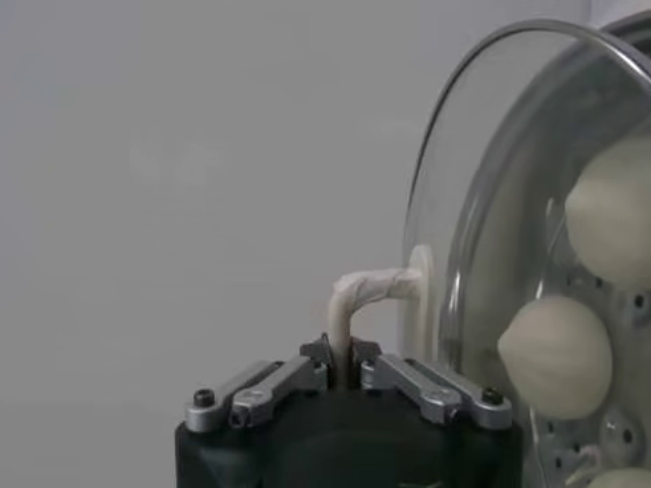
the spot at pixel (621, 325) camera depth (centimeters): 25.0
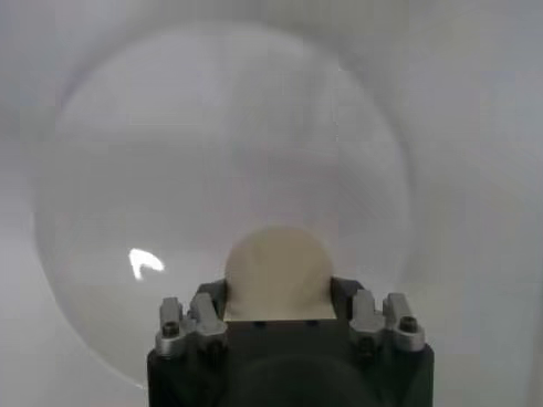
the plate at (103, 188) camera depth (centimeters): 30.5
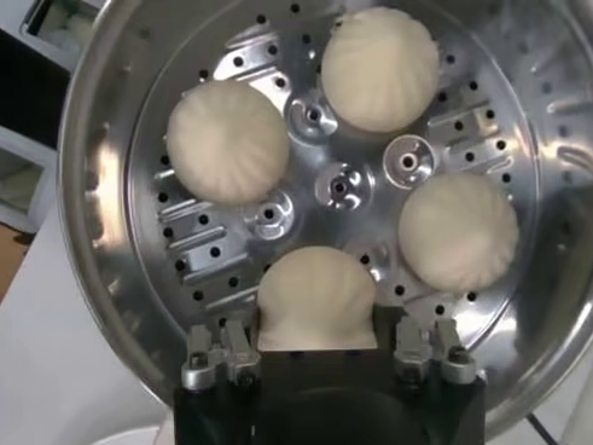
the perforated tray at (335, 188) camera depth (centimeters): 26.5
